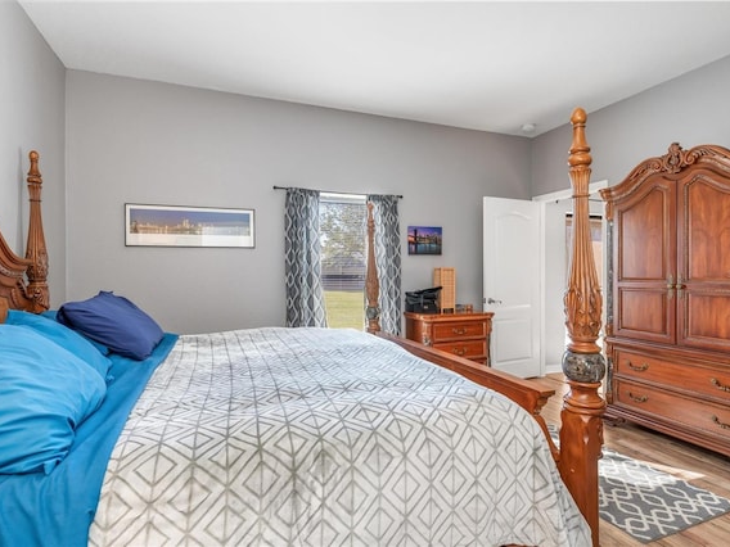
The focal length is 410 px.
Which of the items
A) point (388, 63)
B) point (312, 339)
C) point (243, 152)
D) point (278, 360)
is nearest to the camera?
point (278, 360)

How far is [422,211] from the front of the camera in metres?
4.41

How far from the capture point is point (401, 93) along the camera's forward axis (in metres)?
3.66

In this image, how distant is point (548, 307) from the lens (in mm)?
4948

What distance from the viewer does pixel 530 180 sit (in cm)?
495

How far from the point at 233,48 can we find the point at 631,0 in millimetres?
2544

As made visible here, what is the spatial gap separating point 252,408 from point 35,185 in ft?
7.09

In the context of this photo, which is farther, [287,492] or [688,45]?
[688,45]

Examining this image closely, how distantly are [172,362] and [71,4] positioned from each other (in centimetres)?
222

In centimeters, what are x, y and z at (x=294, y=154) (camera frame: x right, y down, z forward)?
(-66, -112, 387)

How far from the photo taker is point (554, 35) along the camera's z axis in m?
2.77

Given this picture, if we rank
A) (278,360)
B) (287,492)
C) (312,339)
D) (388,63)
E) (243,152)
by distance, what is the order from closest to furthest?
(287,492) → (278,360) → (312,339) → (388,63) → (243,152)

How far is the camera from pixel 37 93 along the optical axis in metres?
2.68

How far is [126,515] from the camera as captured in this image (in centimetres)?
99

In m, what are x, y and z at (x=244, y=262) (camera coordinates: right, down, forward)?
(-1.09, -0.10, 3.70)

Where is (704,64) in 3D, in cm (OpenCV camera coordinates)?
(262, -161, 318)

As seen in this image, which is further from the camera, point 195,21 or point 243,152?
point 243,152

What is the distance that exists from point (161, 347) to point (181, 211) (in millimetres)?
1522

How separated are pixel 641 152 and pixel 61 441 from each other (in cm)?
443

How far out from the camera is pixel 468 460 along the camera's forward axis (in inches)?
49.8

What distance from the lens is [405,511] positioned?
1.18 metres

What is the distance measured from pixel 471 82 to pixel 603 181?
1690 mm

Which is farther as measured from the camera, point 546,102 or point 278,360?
point 546,102
